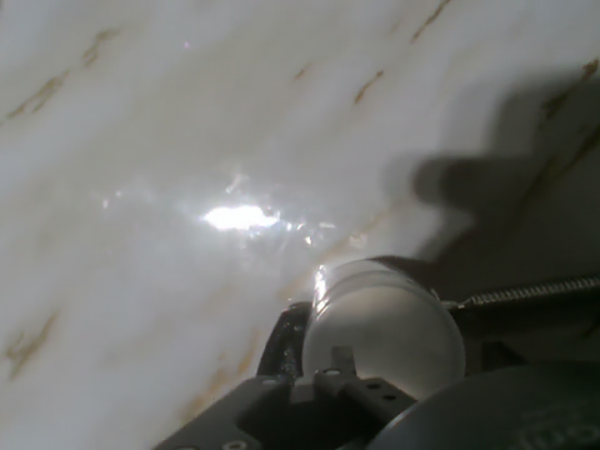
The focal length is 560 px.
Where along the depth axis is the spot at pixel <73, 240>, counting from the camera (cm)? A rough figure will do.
About 31 cm.
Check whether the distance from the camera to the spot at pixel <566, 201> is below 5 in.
no
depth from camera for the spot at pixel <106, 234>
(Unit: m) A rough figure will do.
0.31 m from the camera.
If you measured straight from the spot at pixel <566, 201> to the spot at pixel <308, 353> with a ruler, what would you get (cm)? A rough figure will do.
~17 cm
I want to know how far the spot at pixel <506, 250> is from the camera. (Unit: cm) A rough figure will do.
About 30 cm from the camera.
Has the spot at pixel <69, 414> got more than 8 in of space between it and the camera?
yes
